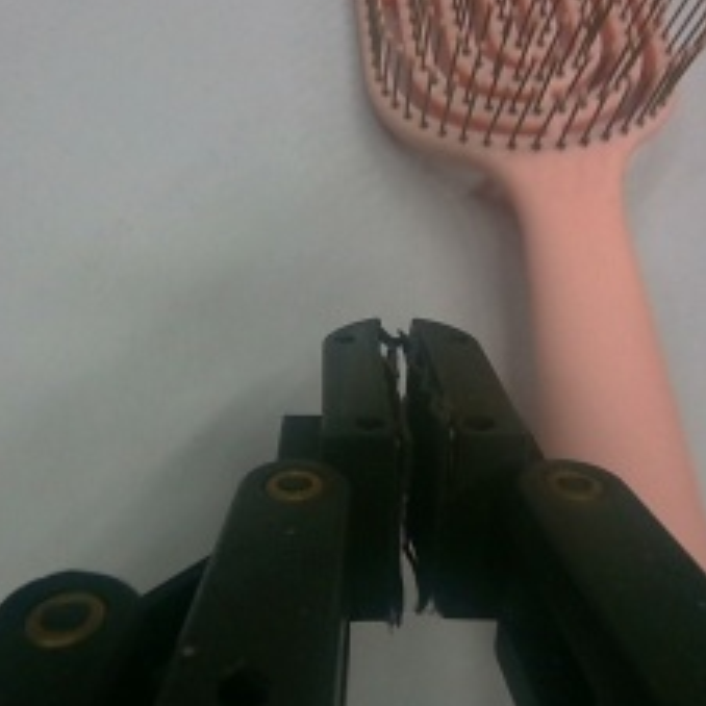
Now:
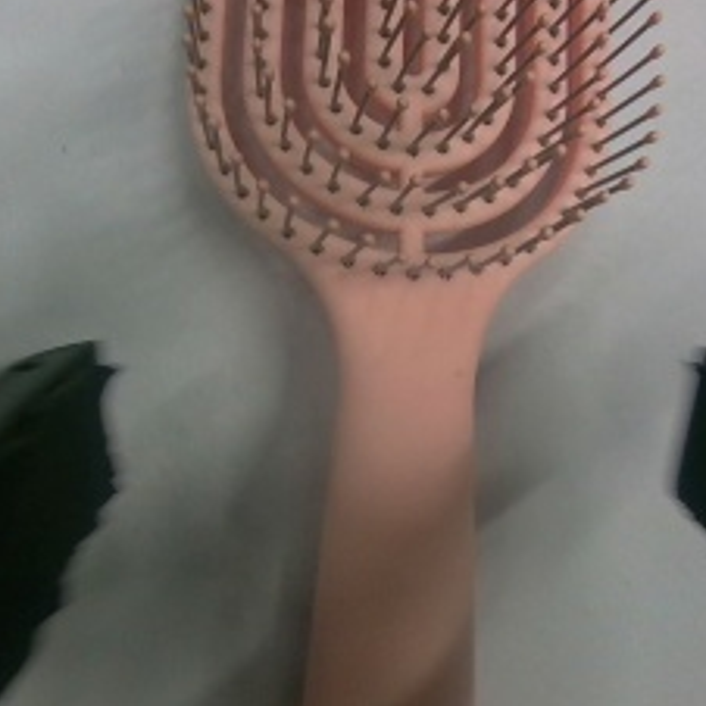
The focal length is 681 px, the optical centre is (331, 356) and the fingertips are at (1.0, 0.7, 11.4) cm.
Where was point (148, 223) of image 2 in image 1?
[348, 179]
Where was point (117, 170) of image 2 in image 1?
[321, 147]
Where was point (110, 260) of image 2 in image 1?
[325, 207]
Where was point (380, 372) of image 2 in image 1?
[551, 215]
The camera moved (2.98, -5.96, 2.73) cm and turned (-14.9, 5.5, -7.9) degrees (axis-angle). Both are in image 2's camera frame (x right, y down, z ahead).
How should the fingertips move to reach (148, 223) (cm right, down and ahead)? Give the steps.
In image 1: (348, 179)
Lens distortion: small
Corrected for the turn = (348, 179) rotated by (14.9, -5.5, 7.9) degrees = (321, -29)
Disparity in y = -29 − 223 = -252 px
Pixels from centre = -29 − 356 = -385 px
Depth = (focal length × move down − pixels from centre × move ahead) ÷ disparity = (681 × (-5.96) − (-385) × 2.73) ÷ (-252) = (-4058.76 − (-1051.05)) ÷ (-252) = -3007.71 ÷ (-252) = 11.9 cm
Right of the camera = (x − centre x) × depth ÷ focal length = (148 − 331) × 11.9 ÷ 681 = -3.2 cm
Down from the camera = (y − centre y) × depth ÷ focal length = (223 − 356) × 11.9 ÷ 681 = -2.3 cm
From the fingertips = (right, down, depth) − fingertips = (-3.2, -2.3, 11.9) − (1.0, 0.7, 11.4) = (-4.2, -3.0, 0.5) cm
If I closed now, would that point be between the fingertips? no
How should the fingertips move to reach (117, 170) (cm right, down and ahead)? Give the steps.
In image 1: (321, 147)
Lens distortion: small
Corrected for the turn = (321, 147) rotated by (14.9, -5.5, 7.9) degrees = (296, -74)
Disparity in y = -74 − 170 = -244 px
Pixels from centre = -74 − 356 = -430 px
Depth = (focal length × move down − pixels from centre × move ahead) ÷ disparity = (681 × (-5.96) − (-430) × 2.73) ÷ (-244) = (-4058.76 − (-1173.9)) ÷ (-244) = -2884.86 ÷ (-244) = 11.8 cm
Right of the camera = (x − centre x) × depth ÷ focal length = (117 − 331) × 11.8 ÷ 681 = -3.7 cm
Down from the camera = (y − centre y) × depth ÷ focal length = (170 − 356) × 11.8 ÷ 681 = -3.2 cm
From the fingertips = (right, down, depth) − fingertips = (-3.7, -3.2, 11.8) − (1.0, 0.7, 11.4) = (-4.7, -3.9, 0.4) cm
If I closed now, would that point be between the fingertips? no
